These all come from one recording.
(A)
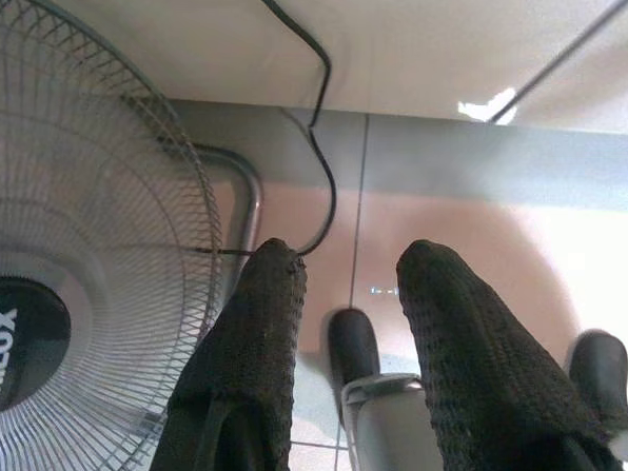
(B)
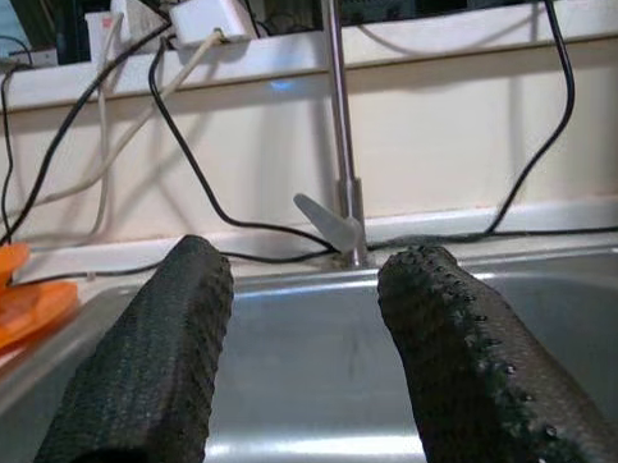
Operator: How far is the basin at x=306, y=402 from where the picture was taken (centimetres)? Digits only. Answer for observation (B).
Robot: 51.4
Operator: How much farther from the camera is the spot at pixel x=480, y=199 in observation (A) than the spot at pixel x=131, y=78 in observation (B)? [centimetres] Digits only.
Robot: 9.9
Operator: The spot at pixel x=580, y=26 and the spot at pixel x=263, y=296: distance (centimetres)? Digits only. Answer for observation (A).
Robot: 39.5
